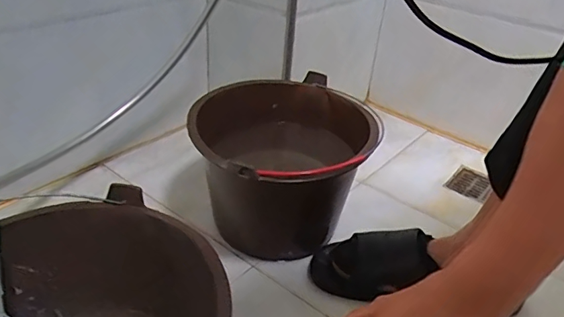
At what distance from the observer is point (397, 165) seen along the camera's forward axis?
98.5 cm

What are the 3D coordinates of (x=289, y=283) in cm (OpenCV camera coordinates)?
(1.1, 17.4, 67.9)

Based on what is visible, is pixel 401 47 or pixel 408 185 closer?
pixel 408 185

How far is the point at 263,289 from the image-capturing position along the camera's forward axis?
657 millimetres

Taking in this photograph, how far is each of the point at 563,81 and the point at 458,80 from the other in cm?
69.2

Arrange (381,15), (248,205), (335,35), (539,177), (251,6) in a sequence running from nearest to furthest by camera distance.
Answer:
(539,177)
(248,205)
(251,6)
(335,35)
(381,15)

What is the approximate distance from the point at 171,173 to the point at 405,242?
431mm

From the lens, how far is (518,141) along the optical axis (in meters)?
0.578

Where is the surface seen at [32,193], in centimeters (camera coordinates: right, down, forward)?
(-39.3, 5.6, 76.6)

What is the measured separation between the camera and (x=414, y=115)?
42.47 inches

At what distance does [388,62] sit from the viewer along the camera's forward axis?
1110 mm

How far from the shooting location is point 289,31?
0.837 meters

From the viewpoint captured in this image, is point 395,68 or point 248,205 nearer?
point 248,205

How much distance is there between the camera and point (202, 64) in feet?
3.093

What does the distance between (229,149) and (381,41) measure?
509 mm

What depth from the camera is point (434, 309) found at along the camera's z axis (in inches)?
15.19

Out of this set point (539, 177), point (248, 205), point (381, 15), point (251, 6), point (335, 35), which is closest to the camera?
point (539, 177)

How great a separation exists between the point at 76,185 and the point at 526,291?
27.18 inches

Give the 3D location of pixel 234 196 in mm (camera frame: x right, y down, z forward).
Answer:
(-62, 50, 638)

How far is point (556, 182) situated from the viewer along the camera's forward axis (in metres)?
0.354

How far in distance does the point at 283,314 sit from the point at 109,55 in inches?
23.70

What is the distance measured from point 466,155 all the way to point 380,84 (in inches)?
10.02

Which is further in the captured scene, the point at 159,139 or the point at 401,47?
the point at 401,47
